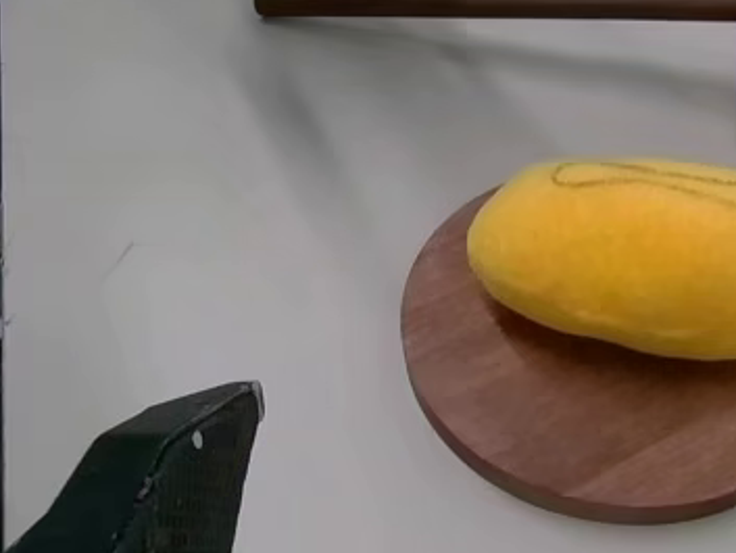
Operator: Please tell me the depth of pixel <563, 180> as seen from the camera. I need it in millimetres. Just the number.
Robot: 234
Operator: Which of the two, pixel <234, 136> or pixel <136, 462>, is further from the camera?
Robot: pixel <234, 136>
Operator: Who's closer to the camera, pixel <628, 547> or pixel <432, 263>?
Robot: pixel <628, 547>
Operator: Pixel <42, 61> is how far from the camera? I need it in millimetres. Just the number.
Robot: 410
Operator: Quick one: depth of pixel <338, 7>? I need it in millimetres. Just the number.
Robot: 391
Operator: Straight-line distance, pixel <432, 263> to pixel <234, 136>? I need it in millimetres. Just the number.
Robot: 118
